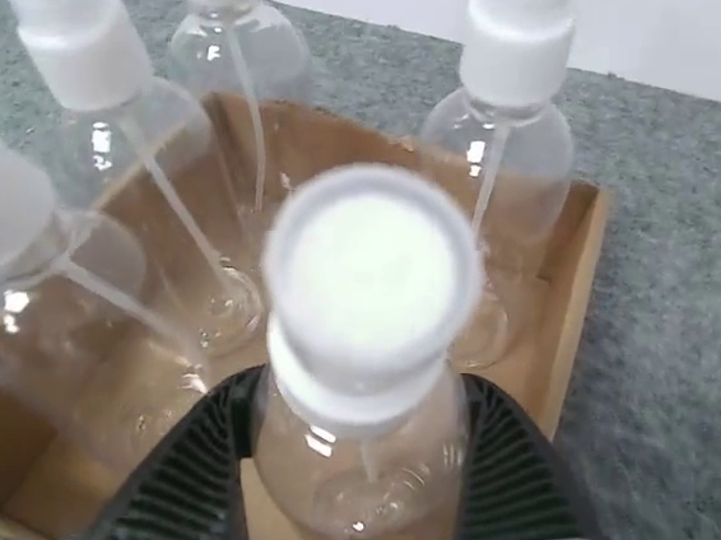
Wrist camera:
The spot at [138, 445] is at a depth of 20 centimetres.
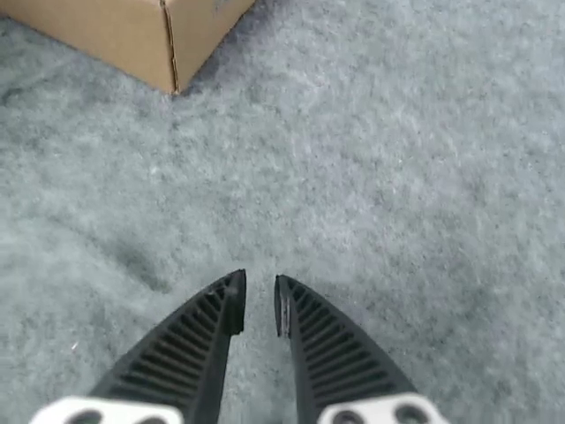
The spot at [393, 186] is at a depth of 20 centimetres.
